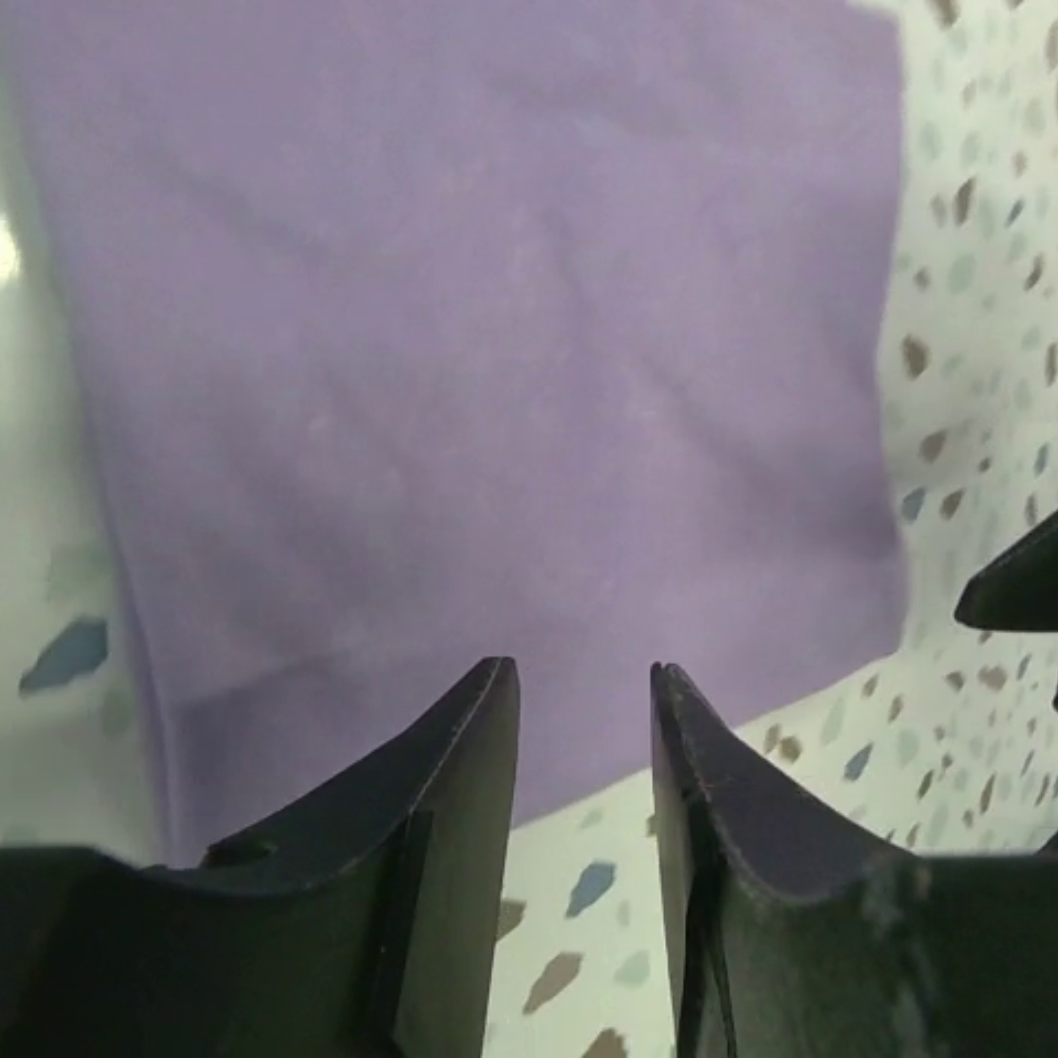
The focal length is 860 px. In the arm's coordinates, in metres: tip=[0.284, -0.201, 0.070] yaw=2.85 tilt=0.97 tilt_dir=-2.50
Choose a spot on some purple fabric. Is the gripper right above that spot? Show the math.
Purple fabric: at (474, 307)
Going straight down, the gripper lands at: (414, 620)
Gap right in the image ~ 0.016 m
Gap up in the image ~ 0.069 m
Image right, in the arm's axes = (cos(yaw), sin(yaw)) = (cos(2.85), sin(2.85)) = (-0.958, 0.287)
Image up, in the arm's axes = (-sin(yaw), cos(yaw)) = (-0.287, -0.958)
Move = gap right * image right + gap up * image up = 0.016 * (-0.958, 0.287) + 0.069 * (-0.287, -0.958) = (-0.035, -0.062) m
Goal = tip + move = (0.284, -0.201) + (-0.035, -0.062) = (0.249, -0.263) m
Distance to move = sqrt((-0.035)**2 + (-0.062)**2) = 0.071 m
Lined up (within 0.02 m)? 0.071 >= 0.02, so no
